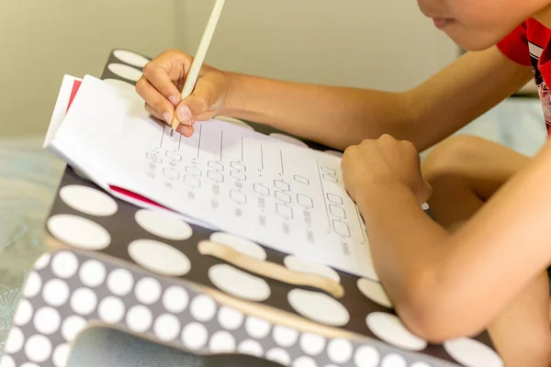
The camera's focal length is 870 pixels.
Need depth of point (12, 279) from the camera.
A. 77.4 centimeters
B. 43.9 centimeters
A
Figure out the depth difference between the worksheet paper @ (218, 175) and the closer point (538, 239)
A. 10.8 centimeters
B. 5.7 centimeters
C. 20.7 centimeters
A
Guess how far point (394, 218) is from the lens.
A. 120.7 centimeters
B. 67.4 centimeters
B
how far away is point (538, 239) from the worksheet paper @ (218, 175)
A. 25.6 centimeters
B. 14.3 centimeters
C. 8.0 centimeters
A
